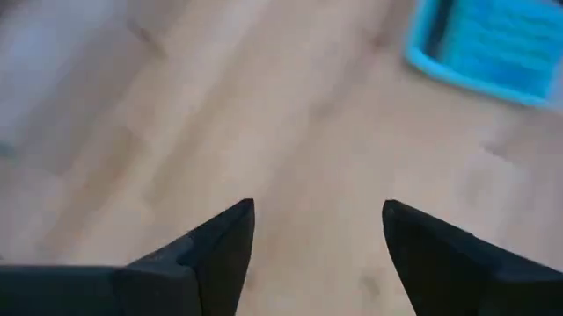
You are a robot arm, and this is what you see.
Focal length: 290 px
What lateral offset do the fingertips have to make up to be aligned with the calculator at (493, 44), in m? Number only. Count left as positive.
-0.210
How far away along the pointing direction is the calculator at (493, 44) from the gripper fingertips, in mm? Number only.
227
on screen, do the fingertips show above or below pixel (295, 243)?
above
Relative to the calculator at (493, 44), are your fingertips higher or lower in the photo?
lower
